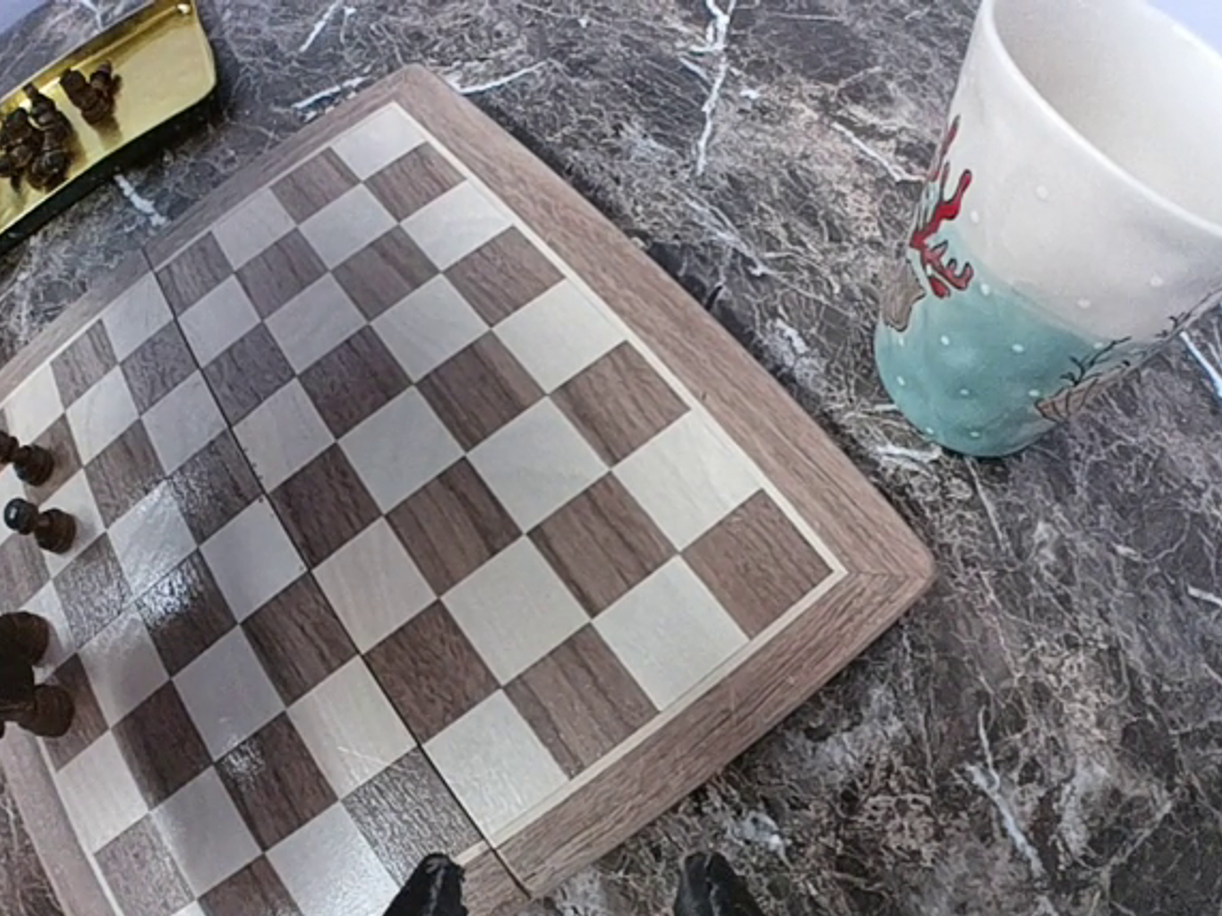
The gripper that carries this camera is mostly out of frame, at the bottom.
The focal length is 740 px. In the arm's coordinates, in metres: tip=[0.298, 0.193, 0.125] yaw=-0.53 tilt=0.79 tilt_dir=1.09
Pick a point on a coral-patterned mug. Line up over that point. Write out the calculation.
Coral-patterned mug: at (1094, 204)
Spot straight below the gripper: (593, 835)
Gap right in the picture ≈ 0.107 m
Gap up in the picture ≈ 0.112 m
Picture right, in the arm's axes = (cos(yaw), sin(yaw)) = (cos(-0.53), sin(-0.53)) = (0.863, -0.506)
Picture up, in the arm's axes = (-sin(yaw), cos(yaw)) = (0.506, 0.863)
Move = gap right × picture right + gap up × picture up = 0.107 × (0.863, -0.506) + 0.112 × (0.506, 0.863) = (0.149, 0.043) m
Target = tip + move = (0.298, 0.193) + (0.149, 0.043) = (0.447, 0.236) m
Length of the move = √(0.149² + 0.043²) = 0.155 m
Lined up before the move (within 0.02 m)? 0.155 ≥ 0.02, so no
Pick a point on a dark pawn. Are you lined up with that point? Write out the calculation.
Dark pawn: at (54, 529)
Spot straight below the gripper: (593, 835)
Gap right in the picture ≈ -0.185 m
Gap up in the picture ≈ 0.085 m
Picture right, in the arm's axes = (cos(yaw), sin(yaw)) = (cos(-0.53), sin(-0.53)) = (0.863, -0.506)
Picture up, in the arm's axes = (-sin(yaw), cos(yaw)) = (0.506, 0.863)
Move = gap right × picture right + gap up × picture up = -0.185 × (0.863, -0.506) + 0.085 × (0.506, 0.863) = (-0.117, 0.167) m
Target = tip + move = (0.298, 0.193) + (-0.117, 0.167) = (0.181, 0.360) m
Length of the move = √((-0.117)² + 0.167²) = 0.204 m
Lined up (within 0.02 m)? 0.204 ≥ 0.02, so no
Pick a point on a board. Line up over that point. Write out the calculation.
Board: at (463, 551)
Spot straight below the gripper: (593, 835)
Gap right in the picture ≈ -0.036 m
Gap up in the picture ≈ 0.077 m
Picture right, in the arm's axes = (cos(yaw), sin(yaw)) = (cos(-0.53), sin(-0.53)) = (0.863, -0.506)
Picture up, in the arm's axes = (-sin(yaw), cos(yaw)) = (0.506, 0.863)
Move = gap right × picture right + gap up × picture up = -0.036 × (0.863, -0.506) + 0.077 × (0.506, 0.863) = (0.008, 0.085) m
Target = tip + move = (0.298, 0.193) + (0.008, 0.085) = (0.306, 0.278) m
Length of the move = √(0.008² + 0.085²) = 0.085 m
Lined up before the move (within 0.02 m)? 0.085 ≥ 0.02, so no
